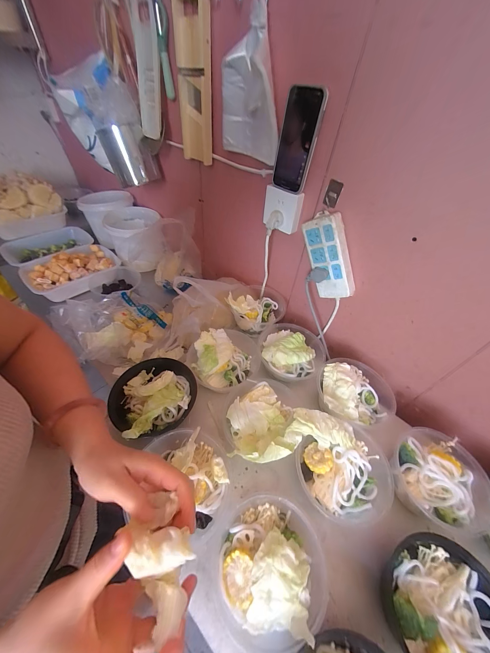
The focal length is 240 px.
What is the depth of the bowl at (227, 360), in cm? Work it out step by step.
Opposite edges: (186, 360), (259, 360)
Real size ≈ 18.0 cm
Apparent size = 259 - 186 = 73 px
Distance from the camera = focal length * real size / apparent size = 240 * 18.0 / 73 = 59.2 cm
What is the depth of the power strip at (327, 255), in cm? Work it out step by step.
Opposite edges: (319, 212), (337, 299)
Real size ≈ 19.8 cm
Apparent size = sqrt((337 - 319)^2 + (299 - 212)^2) = 89 px
Distance from the camera = focal length * real size / apparent size = 240 * 19.8 / 89 = 53.4 cm
